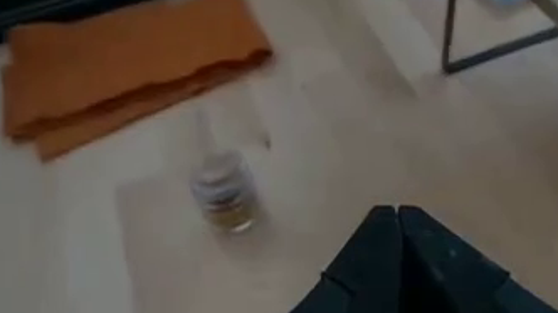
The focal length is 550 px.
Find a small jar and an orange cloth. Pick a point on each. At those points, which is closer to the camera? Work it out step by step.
Small jar: pixel (224, 190), depth ≈ 36.1 cm
Orange cloth: pixel (100, 71), depth ≈ 49.2 cm
Comparison: 36.1 < 49.2
Answer: small jar
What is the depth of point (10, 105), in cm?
47.3
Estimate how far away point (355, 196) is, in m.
0.41
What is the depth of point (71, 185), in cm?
43.2
